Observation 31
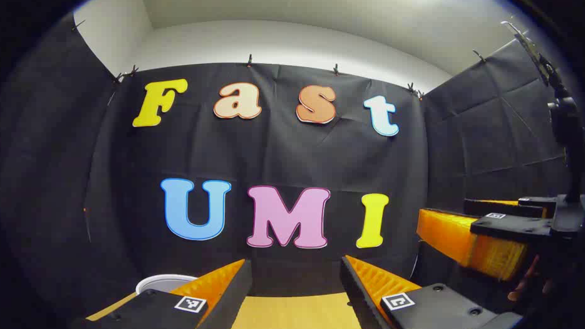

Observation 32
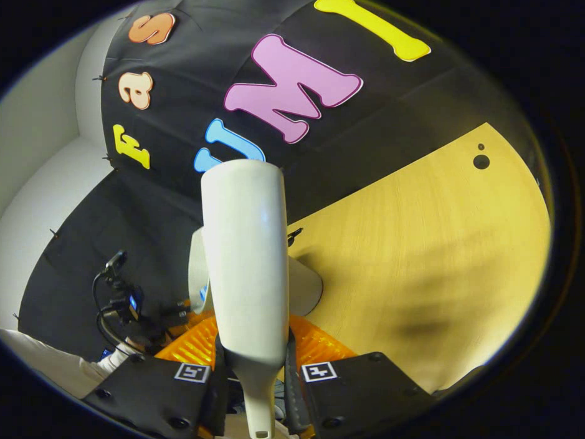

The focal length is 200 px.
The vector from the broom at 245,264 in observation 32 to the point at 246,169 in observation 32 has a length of 45 mm.
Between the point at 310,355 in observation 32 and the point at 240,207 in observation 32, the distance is 87 mm.
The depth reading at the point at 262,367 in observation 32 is 79 mm.
